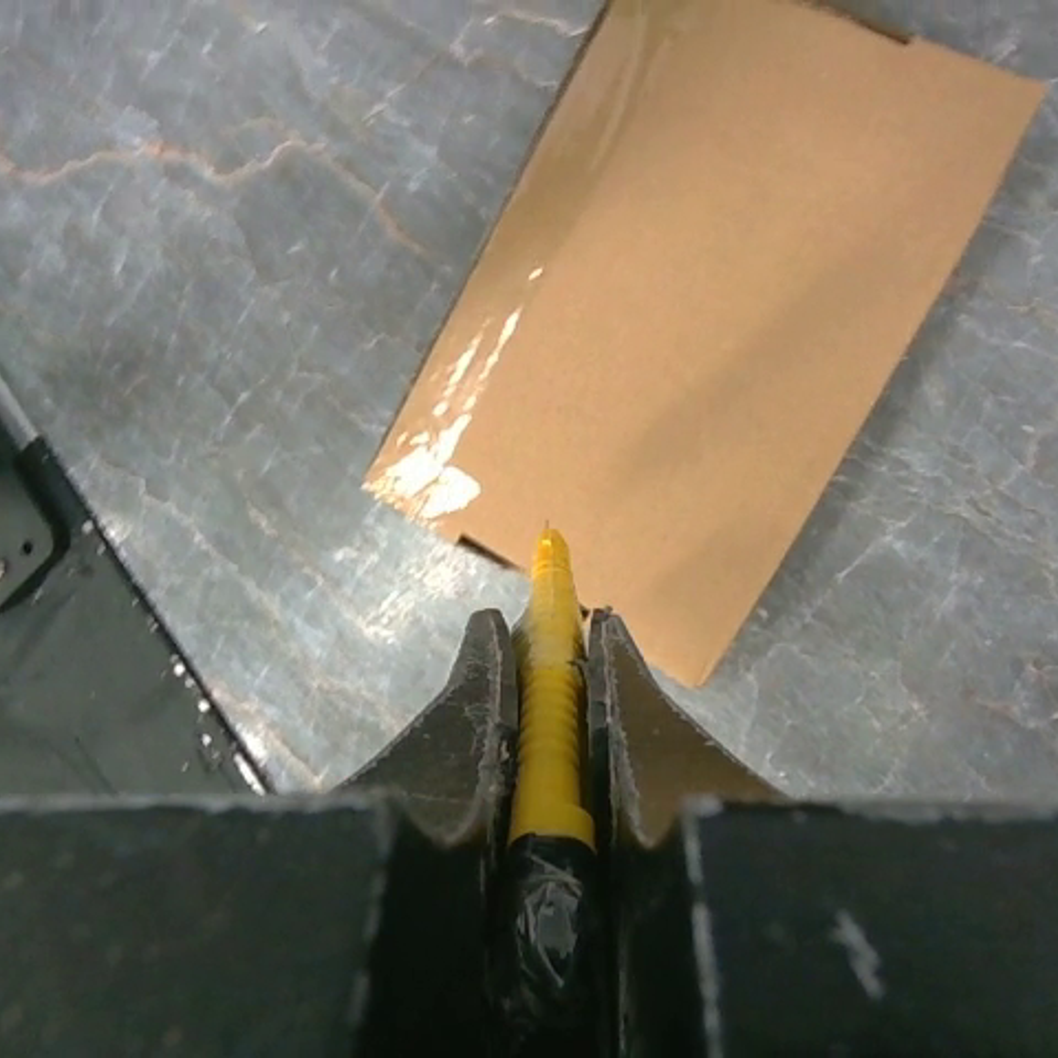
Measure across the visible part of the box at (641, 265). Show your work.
Actual size ≈ 13.0 cm
Endpoints: (514, 197), (879, 393)
Size in pixels = √((879 − 514)² + (393 − 197)²) = 414 px
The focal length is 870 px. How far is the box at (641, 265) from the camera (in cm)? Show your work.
Distance from the camera = focal length × actual size / size in pixels = 870 × 13.0 / 414 = 27.3 cm
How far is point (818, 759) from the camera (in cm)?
28.6
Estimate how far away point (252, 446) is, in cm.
34.7
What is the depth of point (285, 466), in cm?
34.2
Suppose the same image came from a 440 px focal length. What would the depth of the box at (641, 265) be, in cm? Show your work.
Distance from the camera = focal length × actual size / size in pixels = 440 × 13.0 / 414 = 13.8 cm
